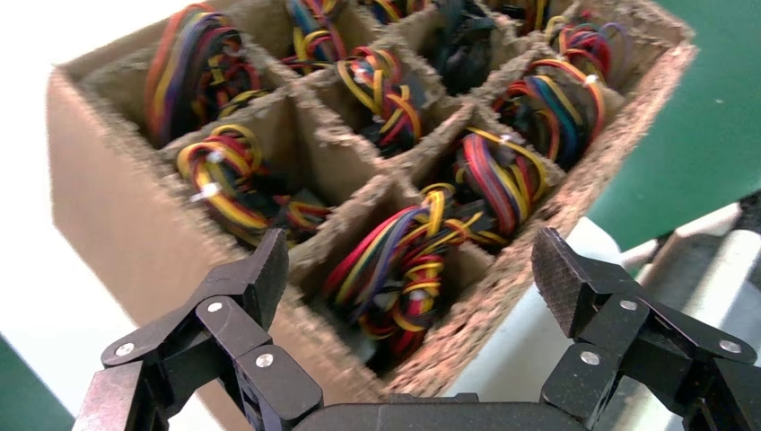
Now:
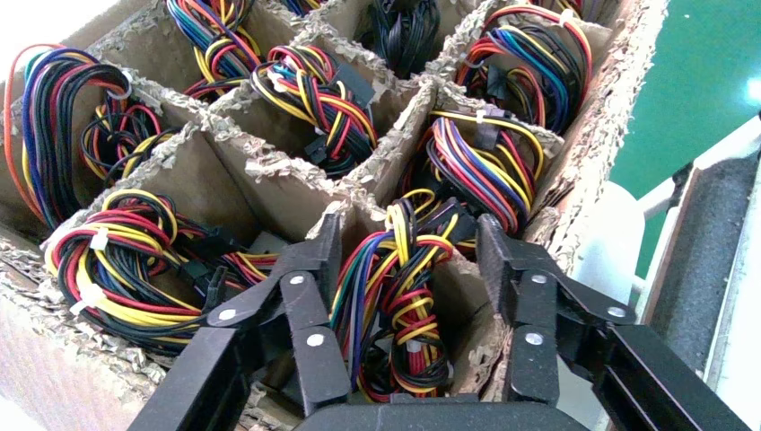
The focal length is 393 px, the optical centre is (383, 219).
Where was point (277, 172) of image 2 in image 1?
[340, 142]
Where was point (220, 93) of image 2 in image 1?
[307, 70]
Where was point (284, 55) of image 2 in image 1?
[366, 54]
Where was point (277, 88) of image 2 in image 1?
[356, 79]
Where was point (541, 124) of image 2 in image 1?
[550, 157]
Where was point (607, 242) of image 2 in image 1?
hidden
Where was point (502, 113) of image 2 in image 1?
[522, 141]
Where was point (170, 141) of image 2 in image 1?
[264, 98]
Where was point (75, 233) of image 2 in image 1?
[201, 146]
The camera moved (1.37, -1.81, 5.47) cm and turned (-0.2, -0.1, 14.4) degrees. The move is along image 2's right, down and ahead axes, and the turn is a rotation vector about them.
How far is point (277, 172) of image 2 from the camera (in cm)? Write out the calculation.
In image 1: (340, 142)
Lens distortion: small
With the camera's turn undone = (340, 142) rotated by (0.2, 0.1, -14.4) degrees = (323, 154)
Parallax in x = 323 - 277 = 46 px
Pixels from centre = 323 - 383 = -60 px
Depth = (focal length × move right - pixels from centre × move ahead) / parallax = (393 × 1.37 - (-60) × 5.47) / 46 = (538.41 - (-328.2)) / 46 = 866.61 / 46 = 18.8 cm
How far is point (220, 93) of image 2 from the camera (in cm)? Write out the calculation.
In image 1: (307, 70)
Lens distortion: small
With the camera's turn undone = (307, 70) rotated by (0.2, 0.1, -14.4) degrees = (273, 92)
Parallax in x = 273 - 220 = 53 px
Pixels from centre = 273 - 383 = -110 px
Depth = (focal length × move right - pixels from centre × move ahead) / parallax = (393 × 1.37 - (-110) × 5.47) / 53 = (538.41 - (-601.7)) / 53 = 1140.11 / 53 = 21.5 cm
